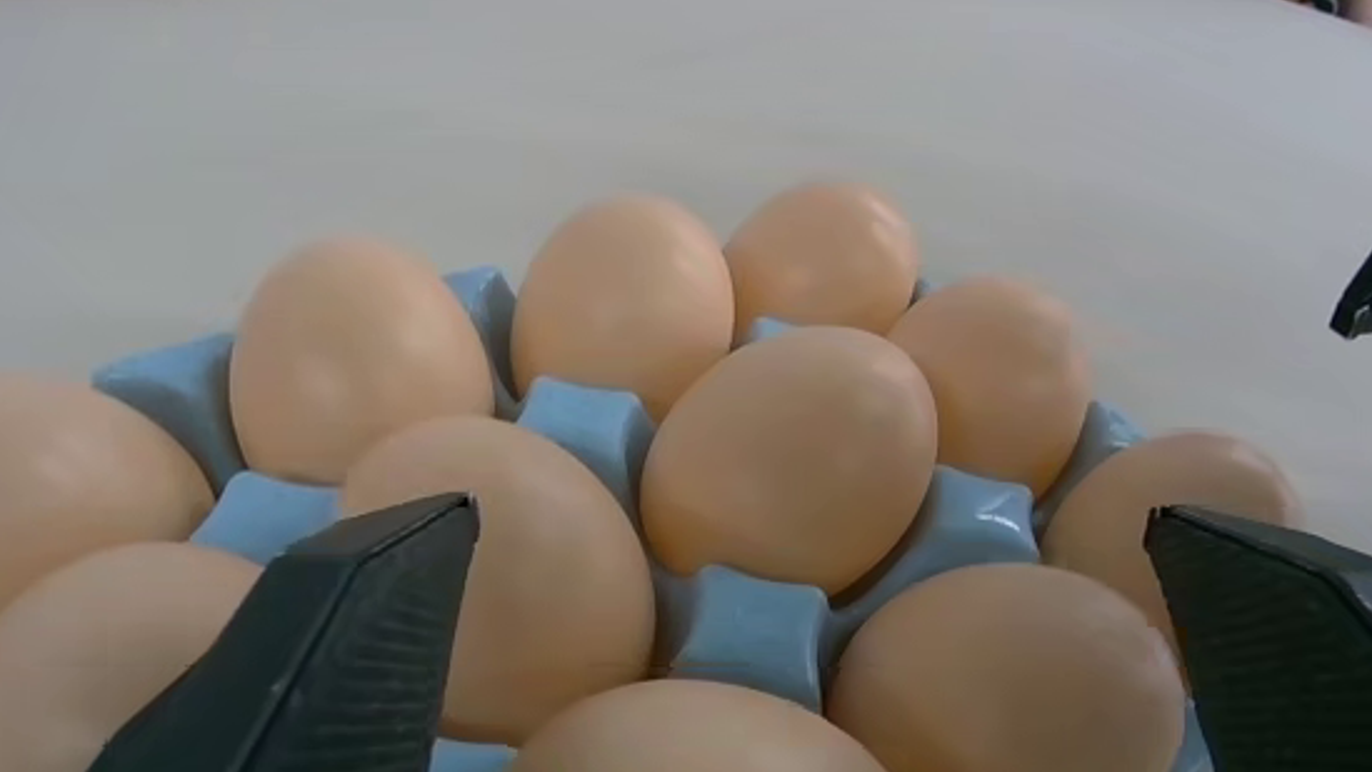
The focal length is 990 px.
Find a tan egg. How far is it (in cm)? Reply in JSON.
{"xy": [356, 348], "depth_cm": 14.7}
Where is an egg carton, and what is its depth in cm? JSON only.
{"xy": [733, 628], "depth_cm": 13.2}
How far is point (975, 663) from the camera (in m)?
0.120
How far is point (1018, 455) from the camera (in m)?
0.172
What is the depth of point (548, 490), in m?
0.126
